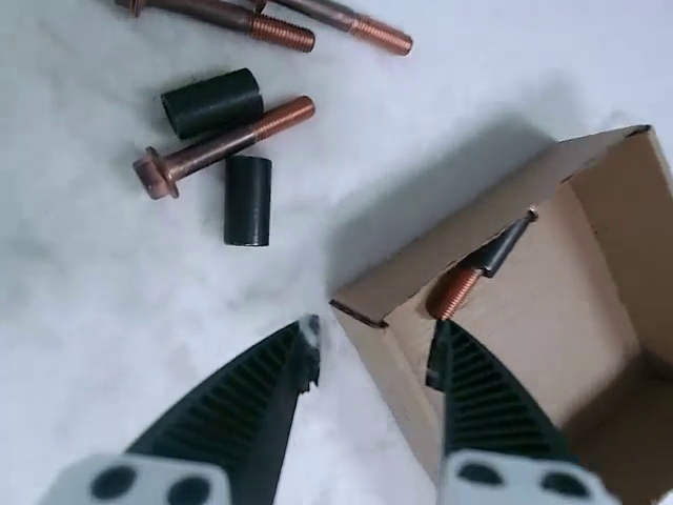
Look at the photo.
- What's the straight distance from the spot at 576,24 over to the box at 547,317 (centimetres)? Reply in plain English.
- Going straight from the spot at 576,24 to the box at 547,317 covers 15.0 cm.
- ok so the box at 547,317 and the spot at 477,222, which one is further away from the camera in this shot
Reply in plain English.
- As for the box at 547,317 and the spot at 477,222, the farther away is the box at 547,317.
- Range to the spot at 84,100 (centimetres)? Reply in plain English.
- By my estimate, the spot at 84,100 is 16.6 cm from the camera.
- Under 39 cm from the camera, the spot at 579,215? Return a boolean.
- True
- Please report the distance between the lens and the spot at 107,290. Use centimetres. Reply in plain English.
- The spot at 107,290 sits 17.1 cm from the camera.
- Does the spot at 151,369 or the spot at 576,24 sit farther from the camera? Reply in plain English.
- Checking the spot at 151,369 against the spot at 576,24, the farther from the camera turns out to be the spot at 576,24.
- Depth reading at the spot at 423,215 (centimetres)? Reply in plain English.
- From where the picture was taken, the spot at 423,215 is about 21.5 cm away.
- If you stretched a string from the spot at 579,215 straight to the spot at 107,290, how long would it be (centimetres)? Reply in plain English.
- The Euclidean distance from the spot at 579,215 to the spot at 107,290 measures 22.1 cm.
